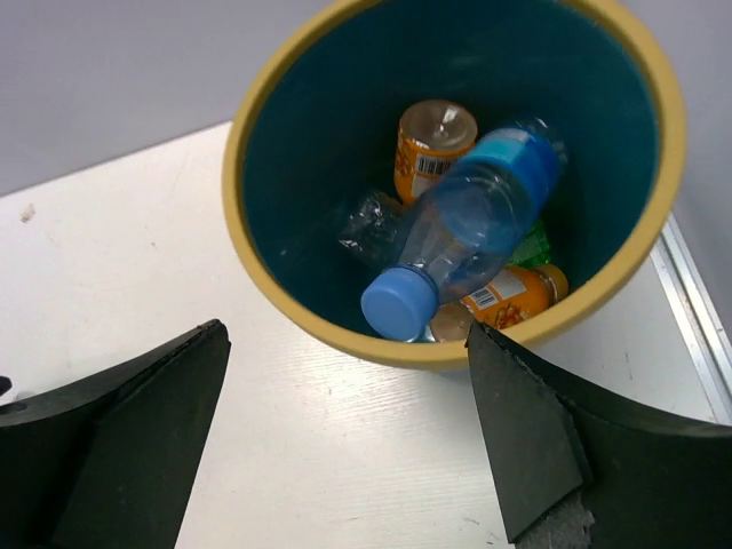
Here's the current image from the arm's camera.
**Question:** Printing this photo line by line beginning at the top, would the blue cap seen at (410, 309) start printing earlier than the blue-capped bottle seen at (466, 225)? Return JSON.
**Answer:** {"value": "no"}

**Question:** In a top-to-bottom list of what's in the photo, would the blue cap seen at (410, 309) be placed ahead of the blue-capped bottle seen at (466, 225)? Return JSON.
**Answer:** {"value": "no"}

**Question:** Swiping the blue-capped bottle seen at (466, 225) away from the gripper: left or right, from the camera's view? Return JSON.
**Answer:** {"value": "right"}

